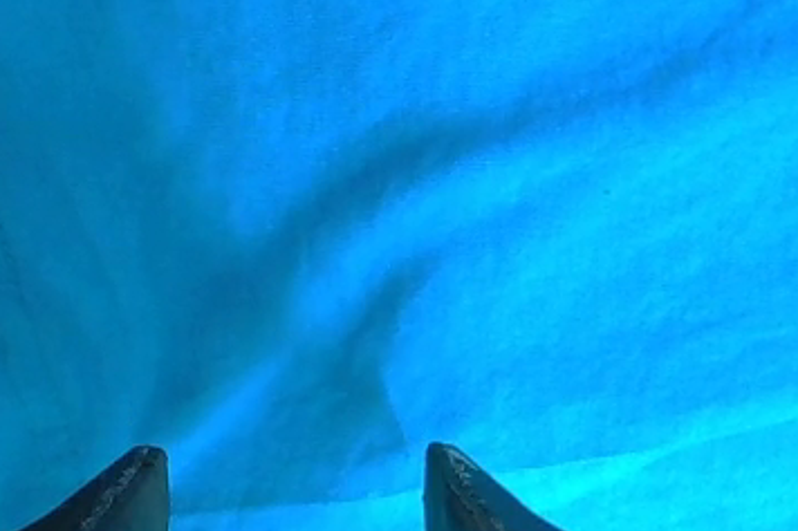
Query: From fingertips to the blue cloth near (292, 151), what's the distance? Tell me briefly.
Result: Estimated at 2.1 inches.
